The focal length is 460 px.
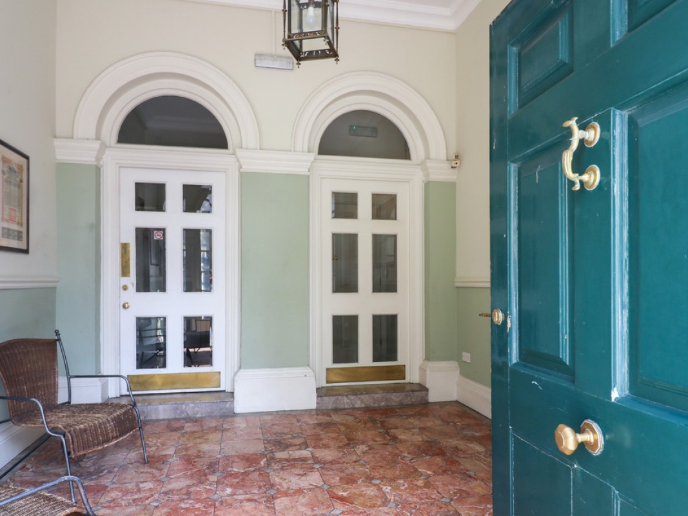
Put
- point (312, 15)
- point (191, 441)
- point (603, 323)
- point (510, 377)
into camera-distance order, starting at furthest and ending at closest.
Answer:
1. point (191, 441)
2. point (312, 15)
3. point (510, 377)
4. point (603, 323)

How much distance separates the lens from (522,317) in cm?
133

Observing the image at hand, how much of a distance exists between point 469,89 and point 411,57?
684mm

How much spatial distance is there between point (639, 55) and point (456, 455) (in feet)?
9.53

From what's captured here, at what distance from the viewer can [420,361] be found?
184 inches

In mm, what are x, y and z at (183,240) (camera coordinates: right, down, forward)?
(-1493, -159, 4312)

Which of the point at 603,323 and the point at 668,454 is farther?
the point at 603,323

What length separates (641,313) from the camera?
2.89 feet

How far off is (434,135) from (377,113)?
65 centimetres

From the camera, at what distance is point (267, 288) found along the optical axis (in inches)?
167

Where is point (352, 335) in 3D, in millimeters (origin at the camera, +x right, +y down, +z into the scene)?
(87, 786, 4644)

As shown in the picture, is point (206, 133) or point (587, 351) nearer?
point (587, 351)

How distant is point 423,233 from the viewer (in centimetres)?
469

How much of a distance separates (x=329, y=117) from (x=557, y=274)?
3.80 meters

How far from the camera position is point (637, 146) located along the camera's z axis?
0.89 m

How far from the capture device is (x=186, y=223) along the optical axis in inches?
170

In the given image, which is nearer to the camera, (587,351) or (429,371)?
(587,351)

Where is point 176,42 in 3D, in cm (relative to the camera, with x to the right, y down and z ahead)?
(-149, -192, 414)

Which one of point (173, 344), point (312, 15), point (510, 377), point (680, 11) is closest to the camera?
point (680, 11)

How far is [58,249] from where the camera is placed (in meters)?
3.96

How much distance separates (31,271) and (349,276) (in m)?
2.66

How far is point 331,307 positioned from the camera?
15.1 ft

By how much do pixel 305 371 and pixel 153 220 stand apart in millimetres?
1968
